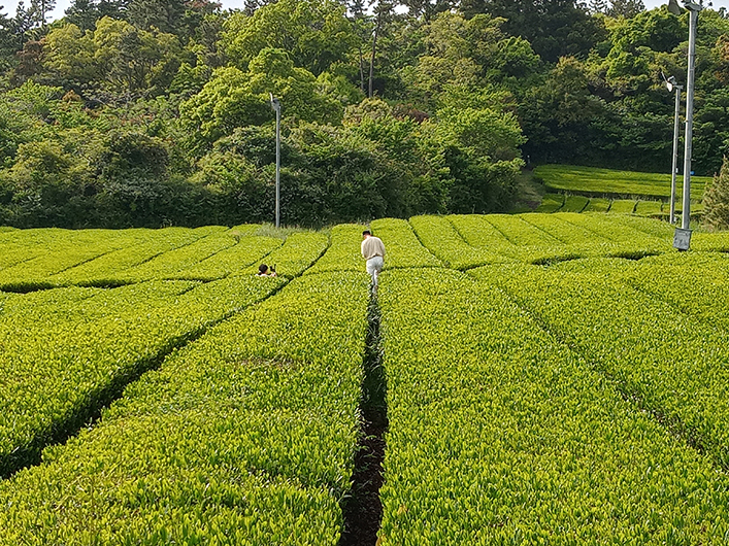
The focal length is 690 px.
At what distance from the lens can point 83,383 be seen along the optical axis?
8.27m

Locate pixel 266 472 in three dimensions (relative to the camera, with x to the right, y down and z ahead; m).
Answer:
(-0.83, 1.70, 5.79)

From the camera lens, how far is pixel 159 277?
69.8ft

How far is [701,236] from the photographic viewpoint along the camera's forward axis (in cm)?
2405

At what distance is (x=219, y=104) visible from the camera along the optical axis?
51.8 meters

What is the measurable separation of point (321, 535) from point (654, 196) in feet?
202

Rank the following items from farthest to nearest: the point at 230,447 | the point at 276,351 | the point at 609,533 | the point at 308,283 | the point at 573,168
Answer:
the point at 573,168, the point at 308,283, the point at 276,351, the point at 230,447, the point at 609,533

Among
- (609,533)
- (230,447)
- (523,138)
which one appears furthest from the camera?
(523,138)

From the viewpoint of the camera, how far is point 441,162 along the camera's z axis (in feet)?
177

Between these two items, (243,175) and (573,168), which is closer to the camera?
(243,175)

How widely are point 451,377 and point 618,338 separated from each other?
11.1ft

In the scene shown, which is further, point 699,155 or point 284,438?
point 699,155

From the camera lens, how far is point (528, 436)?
6.45 metres

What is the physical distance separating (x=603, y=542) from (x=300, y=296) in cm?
1129

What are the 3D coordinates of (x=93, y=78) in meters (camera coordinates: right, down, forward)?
(-28.66, -20.49, 74.70)

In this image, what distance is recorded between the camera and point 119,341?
10.6 m

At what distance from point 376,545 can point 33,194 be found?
40997mm

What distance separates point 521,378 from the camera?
27.6ft

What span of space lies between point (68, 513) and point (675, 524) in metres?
4.37

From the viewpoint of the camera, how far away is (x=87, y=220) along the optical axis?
1635 inches

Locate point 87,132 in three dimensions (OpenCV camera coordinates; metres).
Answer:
(-18.02, -9.11, 45.73)

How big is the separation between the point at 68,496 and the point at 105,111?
58312 millimetres

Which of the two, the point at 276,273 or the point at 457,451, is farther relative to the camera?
the point at 276,273
